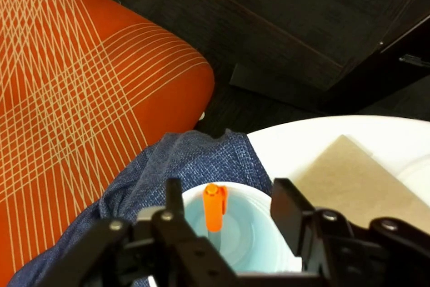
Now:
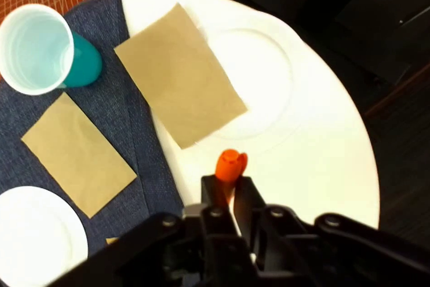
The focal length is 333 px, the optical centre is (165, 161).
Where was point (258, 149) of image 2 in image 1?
out of view
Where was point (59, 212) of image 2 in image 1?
out of view
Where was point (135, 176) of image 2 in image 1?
out of view
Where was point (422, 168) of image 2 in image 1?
out of view
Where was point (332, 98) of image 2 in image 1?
out of view
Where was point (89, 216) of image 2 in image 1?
out of view
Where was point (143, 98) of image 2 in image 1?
hidden
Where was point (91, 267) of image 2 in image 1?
on the gripper
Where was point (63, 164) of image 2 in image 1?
out of view
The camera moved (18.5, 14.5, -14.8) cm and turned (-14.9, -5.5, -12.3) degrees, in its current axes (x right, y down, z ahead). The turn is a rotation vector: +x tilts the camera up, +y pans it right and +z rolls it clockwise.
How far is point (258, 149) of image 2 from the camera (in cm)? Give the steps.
In image 1: out of view, so can't triangulate
Estimated depth ≈ 44.2 cm
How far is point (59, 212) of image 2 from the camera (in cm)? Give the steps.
In image 1: out of view, so can't triangulate
Estimated depth ≈ 51.9 cm
